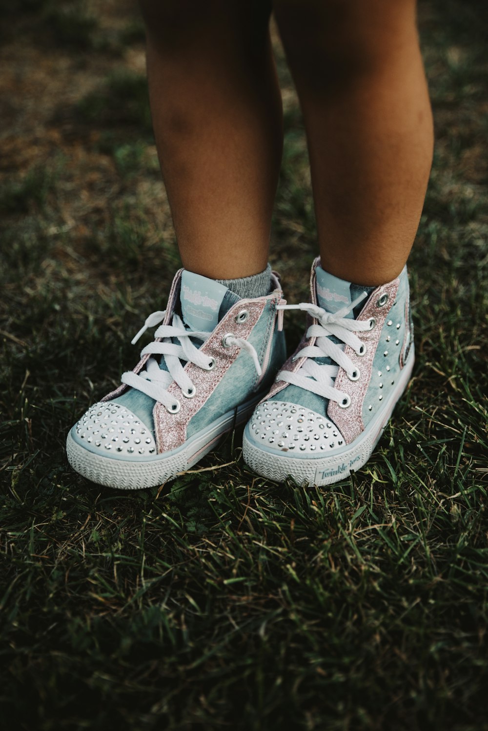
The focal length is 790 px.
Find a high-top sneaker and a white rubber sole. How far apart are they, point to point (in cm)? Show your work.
High-top sneaker: at (335, 384), depth ≈ 48.0 cm
White rubber sole: at (159, 462), depth ≈ 47.3 cm
Difference in the image plane ≈ 11.6 cm
Depth difference = 48.0 - 47.3 = 0.7 cm
Distance = √(difference in the image plane² + depth difference²) = √(11.6² + 0.7²) = 11.6 cm
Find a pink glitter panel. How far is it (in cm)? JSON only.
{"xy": [362, 363], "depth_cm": 48.6}
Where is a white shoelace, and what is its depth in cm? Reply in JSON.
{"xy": [174, 357], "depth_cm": 48.8}
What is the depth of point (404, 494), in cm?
47.5
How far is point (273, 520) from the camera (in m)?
0.461
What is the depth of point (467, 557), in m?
0.437
